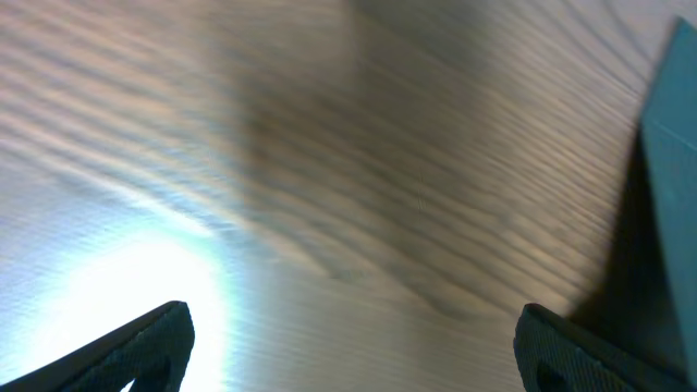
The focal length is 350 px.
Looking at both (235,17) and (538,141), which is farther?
(538,141)

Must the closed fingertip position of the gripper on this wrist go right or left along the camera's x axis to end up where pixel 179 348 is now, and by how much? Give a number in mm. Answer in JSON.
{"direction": "left", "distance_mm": 43}

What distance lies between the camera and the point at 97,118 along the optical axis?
16.5cm

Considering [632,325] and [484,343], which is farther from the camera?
[632,325]

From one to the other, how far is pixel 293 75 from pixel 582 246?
22.6 cm

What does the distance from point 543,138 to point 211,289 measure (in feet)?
0.732

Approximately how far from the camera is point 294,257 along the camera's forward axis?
19.6cm

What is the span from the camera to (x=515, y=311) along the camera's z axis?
0.237 m

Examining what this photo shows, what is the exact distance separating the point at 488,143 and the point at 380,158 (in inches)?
2.84

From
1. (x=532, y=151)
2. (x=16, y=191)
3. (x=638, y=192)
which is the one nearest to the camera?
(x=16, y=191)

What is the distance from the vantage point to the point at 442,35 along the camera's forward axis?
0.207m

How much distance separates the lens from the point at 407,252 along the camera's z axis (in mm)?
213

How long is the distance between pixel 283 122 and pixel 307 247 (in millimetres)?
69

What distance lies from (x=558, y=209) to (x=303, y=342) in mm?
188

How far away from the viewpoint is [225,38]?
0.177m

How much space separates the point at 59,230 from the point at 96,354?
0.137 metres

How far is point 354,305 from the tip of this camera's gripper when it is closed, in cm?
11.6

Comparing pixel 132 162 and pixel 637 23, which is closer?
pixel 132 162

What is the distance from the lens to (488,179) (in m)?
0.223

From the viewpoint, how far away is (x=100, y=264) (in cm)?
17.1

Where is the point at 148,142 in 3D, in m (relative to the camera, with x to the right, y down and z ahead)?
(-0.099, -0.026, 0.172)

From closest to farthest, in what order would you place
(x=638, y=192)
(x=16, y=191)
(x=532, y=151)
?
(x=16, y=191) → (x=532, y=151) → (x=638, y=192)

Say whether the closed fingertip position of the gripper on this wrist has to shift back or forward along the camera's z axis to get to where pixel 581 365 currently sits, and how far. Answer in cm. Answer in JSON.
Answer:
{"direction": "back", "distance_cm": 2.6}

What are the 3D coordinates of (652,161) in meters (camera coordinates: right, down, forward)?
(0.201, -0.023, 0.233)

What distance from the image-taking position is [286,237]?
193 millimetres

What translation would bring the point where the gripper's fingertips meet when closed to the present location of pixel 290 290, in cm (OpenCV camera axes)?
(-3.3, 1.8, 10.1)

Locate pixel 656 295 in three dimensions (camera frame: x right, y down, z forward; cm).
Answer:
(23.6, 7.7, 27.1)
